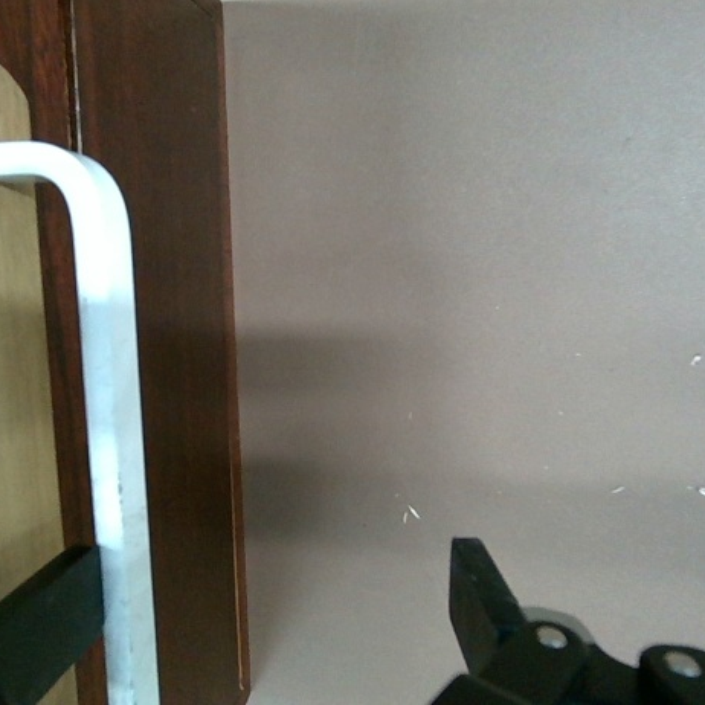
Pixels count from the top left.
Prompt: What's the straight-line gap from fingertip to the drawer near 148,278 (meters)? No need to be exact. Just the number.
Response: 0.11

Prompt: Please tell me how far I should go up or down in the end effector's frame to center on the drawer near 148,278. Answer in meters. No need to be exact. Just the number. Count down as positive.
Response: -0.08

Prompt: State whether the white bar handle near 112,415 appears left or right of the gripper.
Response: left

